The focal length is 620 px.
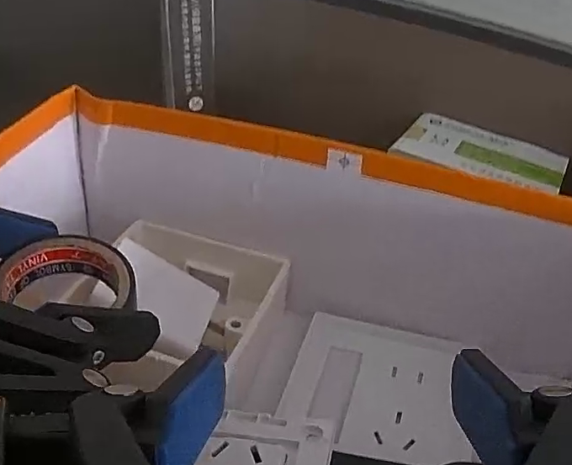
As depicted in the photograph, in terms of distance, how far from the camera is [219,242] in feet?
1.003

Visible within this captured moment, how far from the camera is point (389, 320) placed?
298mm

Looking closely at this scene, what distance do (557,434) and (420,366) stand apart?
0.698 ft

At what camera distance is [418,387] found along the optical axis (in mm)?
277

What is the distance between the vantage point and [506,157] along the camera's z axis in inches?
12.85

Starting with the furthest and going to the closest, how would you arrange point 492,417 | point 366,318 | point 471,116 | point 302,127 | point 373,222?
point 302,127, point 471,116, point 366,318, point 373,222, point 492,417

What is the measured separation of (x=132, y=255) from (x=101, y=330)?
94 mm

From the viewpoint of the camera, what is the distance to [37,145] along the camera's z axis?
0.276 m

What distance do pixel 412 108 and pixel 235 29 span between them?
5.07 inches

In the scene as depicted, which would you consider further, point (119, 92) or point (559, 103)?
point (119, 92)

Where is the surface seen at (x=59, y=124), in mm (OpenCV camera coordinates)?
(-110, -51, 287)

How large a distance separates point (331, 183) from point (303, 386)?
91 millimetres

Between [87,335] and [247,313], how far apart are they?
0.133m

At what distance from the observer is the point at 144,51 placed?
44.7cm

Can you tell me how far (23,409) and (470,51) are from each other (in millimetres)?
295

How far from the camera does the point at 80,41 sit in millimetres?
478

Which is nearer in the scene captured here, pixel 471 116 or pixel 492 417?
pixel 492 417

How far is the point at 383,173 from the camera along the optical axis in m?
0.254

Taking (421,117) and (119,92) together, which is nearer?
(421,117)

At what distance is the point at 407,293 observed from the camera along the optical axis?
0.284 m

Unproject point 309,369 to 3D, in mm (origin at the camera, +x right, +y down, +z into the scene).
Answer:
(11, 63, 284)

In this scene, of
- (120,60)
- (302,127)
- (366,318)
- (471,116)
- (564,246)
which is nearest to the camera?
(564,246)

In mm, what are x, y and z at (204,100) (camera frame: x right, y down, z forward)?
(-50, -80, 374)
